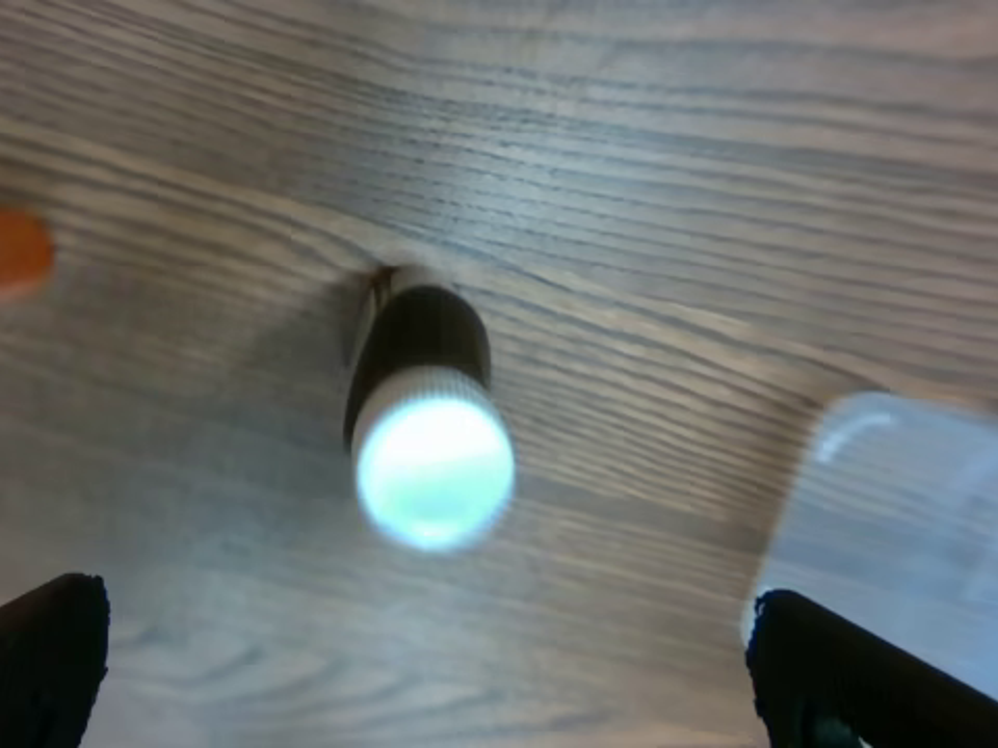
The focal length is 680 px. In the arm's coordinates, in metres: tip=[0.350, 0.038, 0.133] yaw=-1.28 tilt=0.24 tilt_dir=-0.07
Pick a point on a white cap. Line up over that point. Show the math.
White cap: pixel (431, 445)
Going straight down, the gripper lands at: (408, 524)
Offset right in the image ≈ 0.004 m
Offset up in the image ≈ 0.014 m
Image right, in the arm's axes = (cos(yaw), sin(yaw)) = (cos(-1.28), sin(-1.28)) = (0.287, -0.958)
Image up, in the arm's axes = (-sin(yaw), cos(yaw)) = (0.958, 0.287)
Move = offset right · image right + offset up · image up = 0.004 · (0.287, -0.958) + 0.014 · (0.958, 0.287) = (0.015, 0.000) m
Goal = tip + move = (0.350, 0.038) + (0.015, 0.000) = (0.365, 0.038) m
Length of the move = √(0.015² + 0.000²) = 0.015 m
Lined up already (within 0.02 m)? 0.015 < 0.02, so yes
